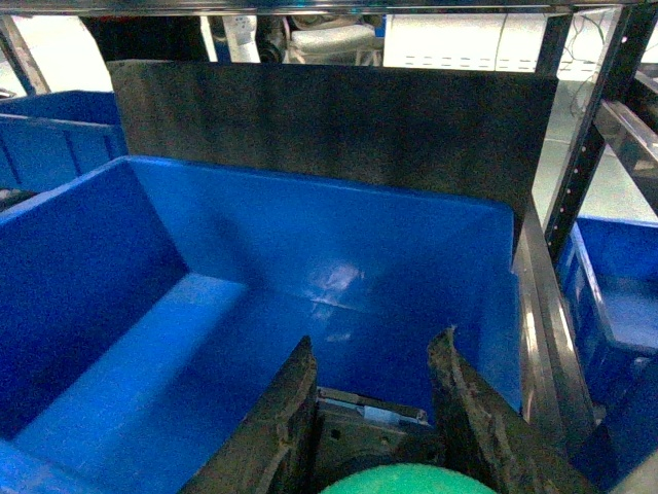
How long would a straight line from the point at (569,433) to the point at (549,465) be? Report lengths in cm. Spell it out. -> Forty centimetres.
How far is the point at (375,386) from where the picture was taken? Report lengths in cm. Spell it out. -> Forty-two centimetres.
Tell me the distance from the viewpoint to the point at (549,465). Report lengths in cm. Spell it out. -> Six centimetres.
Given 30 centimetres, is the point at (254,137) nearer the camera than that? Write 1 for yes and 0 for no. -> 0
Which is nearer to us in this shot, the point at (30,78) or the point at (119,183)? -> The point at (119,183).
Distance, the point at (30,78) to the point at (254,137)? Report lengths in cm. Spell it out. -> Ninety-seven centimetres.
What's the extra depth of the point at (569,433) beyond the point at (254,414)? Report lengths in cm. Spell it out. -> Thirty-one centimetres.
